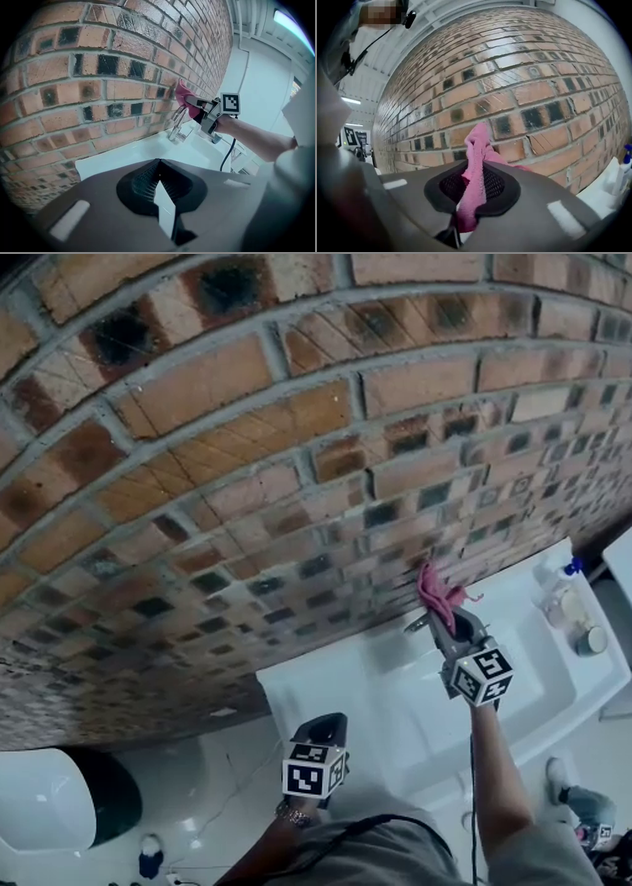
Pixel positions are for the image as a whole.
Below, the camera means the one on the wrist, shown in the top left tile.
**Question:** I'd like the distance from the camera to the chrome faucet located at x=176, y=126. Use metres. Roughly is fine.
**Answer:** 0.43m.

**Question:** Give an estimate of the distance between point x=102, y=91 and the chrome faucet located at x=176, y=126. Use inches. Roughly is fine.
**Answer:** 15in.

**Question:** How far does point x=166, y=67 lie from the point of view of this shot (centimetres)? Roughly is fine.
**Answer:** 22cm.

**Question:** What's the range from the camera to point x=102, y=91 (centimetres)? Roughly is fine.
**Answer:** 15cm.

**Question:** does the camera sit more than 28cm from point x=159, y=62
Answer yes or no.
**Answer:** No.

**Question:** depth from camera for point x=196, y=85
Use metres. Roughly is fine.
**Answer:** 0.44m.

